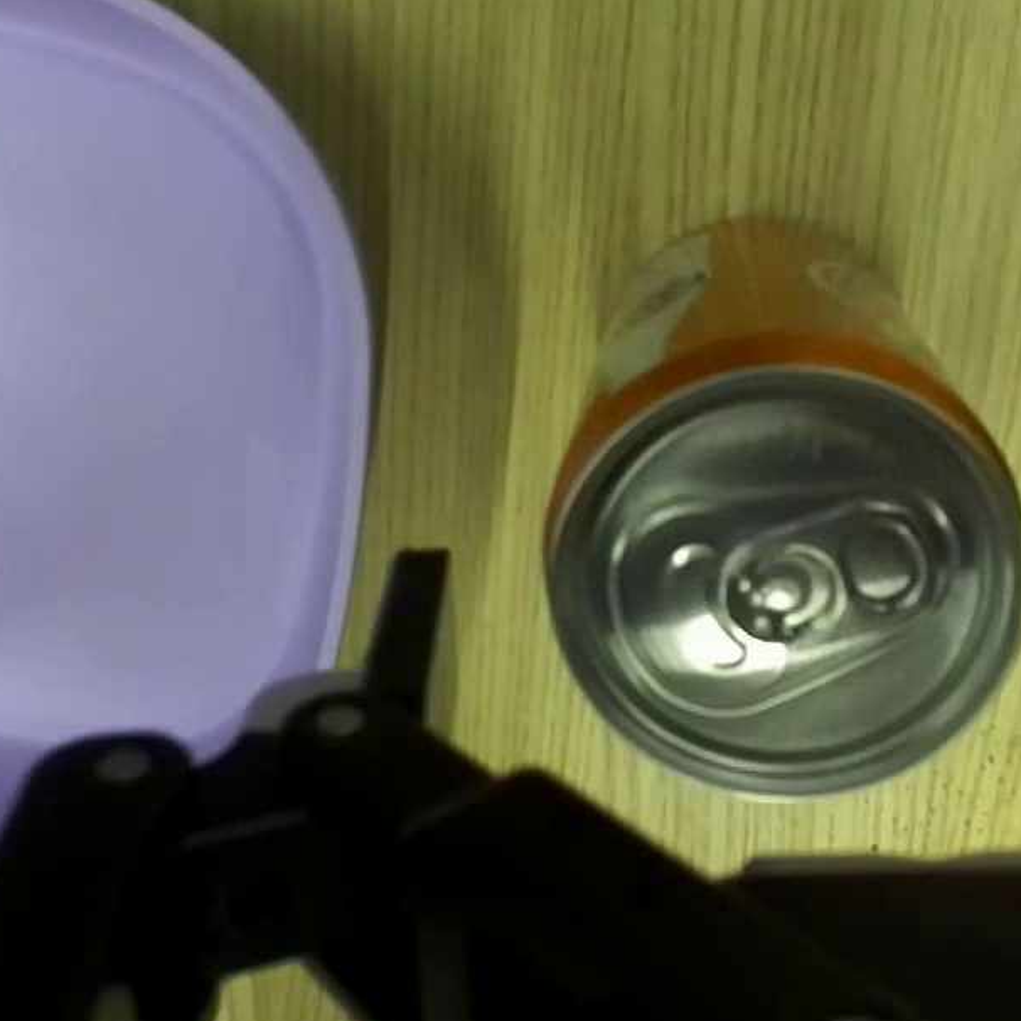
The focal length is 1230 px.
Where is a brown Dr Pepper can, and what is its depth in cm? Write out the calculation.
Position in the image: (785, 539)
Edges: (566, 654), (956, 395)
Size in pixels = √((956 - 566)² + (654 - 395)²) = 468 px
Actual size ≈ 5.4 cm
Depth = focal length × actual size / size in pixels = 1230 × 5.4 / 468 = 14.2 cm
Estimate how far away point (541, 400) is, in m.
0.245
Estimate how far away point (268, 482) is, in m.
0.254
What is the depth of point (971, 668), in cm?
14.0
